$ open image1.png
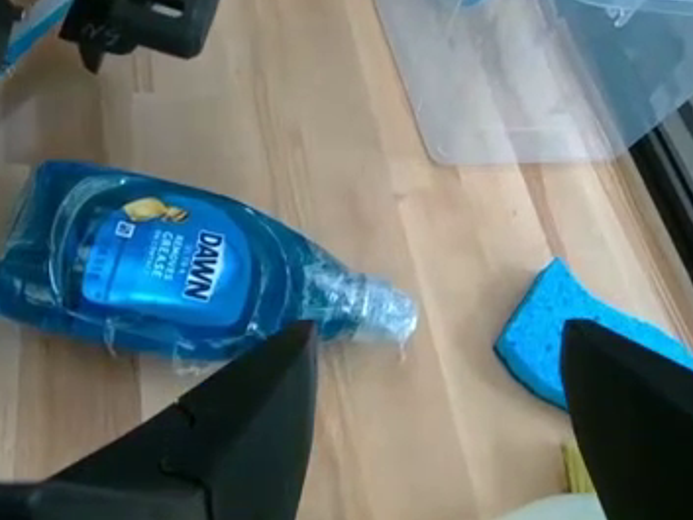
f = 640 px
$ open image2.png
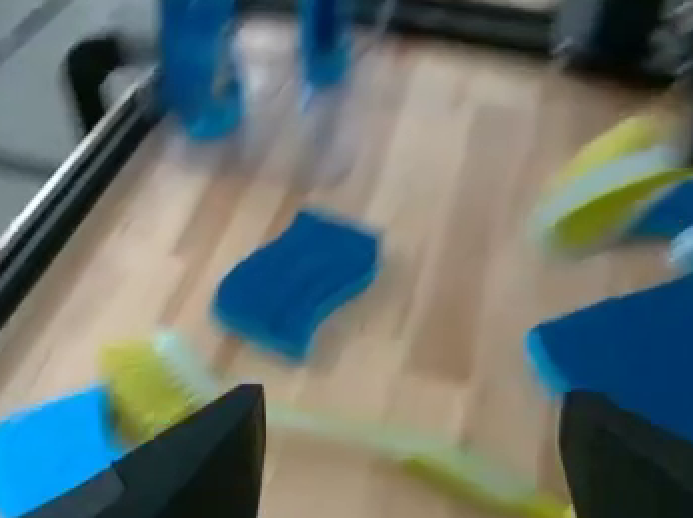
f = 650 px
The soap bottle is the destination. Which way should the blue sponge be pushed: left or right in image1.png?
Left.
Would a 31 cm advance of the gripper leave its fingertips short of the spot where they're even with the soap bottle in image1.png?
No.
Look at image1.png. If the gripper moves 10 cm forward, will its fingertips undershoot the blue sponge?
Yes.
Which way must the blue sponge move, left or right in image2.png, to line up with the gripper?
Right.
